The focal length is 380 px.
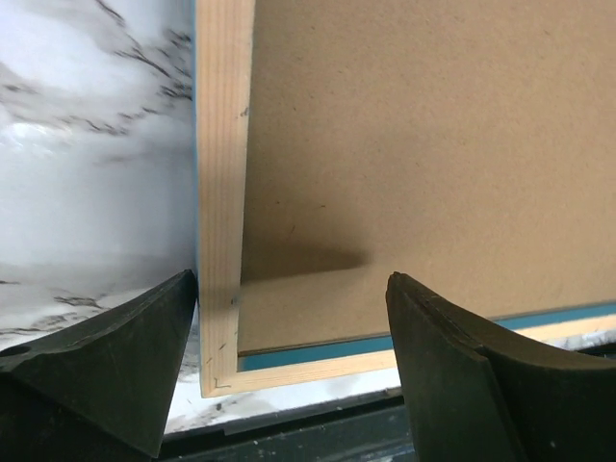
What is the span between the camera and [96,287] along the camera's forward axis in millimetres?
146

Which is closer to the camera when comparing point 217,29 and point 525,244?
point 217,29

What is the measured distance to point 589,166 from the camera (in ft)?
0.60

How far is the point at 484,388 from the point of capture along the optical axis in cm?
6.8

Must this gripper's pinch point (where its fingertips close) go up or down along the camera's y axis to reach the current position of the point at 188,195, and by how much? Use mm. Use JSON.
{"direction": "up", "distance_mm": 33}

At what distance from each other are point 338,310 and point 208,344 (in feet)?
0.20

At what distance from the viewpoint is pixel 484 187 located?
0.556ft

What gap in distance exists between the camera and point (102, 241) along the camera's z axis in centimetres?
13.7

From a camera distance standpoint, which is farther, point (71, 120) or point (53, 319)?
point (53, 319)

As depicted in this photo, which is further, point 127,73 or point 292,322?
point 292,322

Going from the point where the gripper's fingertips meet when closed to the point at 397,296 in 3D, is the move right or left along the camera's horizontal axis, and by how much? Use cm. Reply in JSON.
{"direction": "right", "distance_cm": 3.6}

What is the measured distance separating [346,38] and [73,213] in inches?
4.29

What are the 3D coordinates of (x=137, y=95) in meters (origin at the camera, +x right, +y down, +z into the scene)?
(-0.053, -0.043, 0.115)

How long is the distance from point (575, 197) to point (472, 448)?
16.4 cm

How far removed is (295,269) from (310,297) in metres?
0.02

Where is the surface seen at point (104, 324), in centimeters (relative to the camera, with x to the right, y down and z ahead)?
(-5.0, 2.2, 9.1)

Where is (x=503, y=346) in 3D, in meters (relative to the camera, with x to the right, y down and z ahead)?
(0.040, 0.023, 0.077)

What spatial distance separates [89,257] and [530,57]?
0.18 metres

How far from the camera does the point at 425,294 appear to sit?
115 millimetres

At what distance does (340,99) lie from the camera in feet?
0.43

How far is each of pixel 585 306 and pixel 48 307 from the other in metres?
0.29

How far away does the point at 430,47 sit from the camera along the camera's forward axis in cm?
13.2

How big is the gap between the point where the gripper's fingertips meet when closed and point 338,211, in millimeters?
34

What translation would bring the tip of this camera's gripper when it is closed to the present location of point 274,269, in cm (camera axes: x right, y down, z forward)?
(-0.8, -0.5, 0.6)

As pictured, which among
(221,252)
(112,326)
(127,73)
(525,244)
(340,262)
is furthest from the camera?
(525,244)

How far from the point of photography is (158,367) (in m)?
0.11

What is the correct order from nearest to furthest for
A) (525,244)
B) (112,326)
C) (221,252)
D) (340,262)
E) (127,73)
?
(112,326)
(127,73)
(221,252)
(340,262)
(525,244)
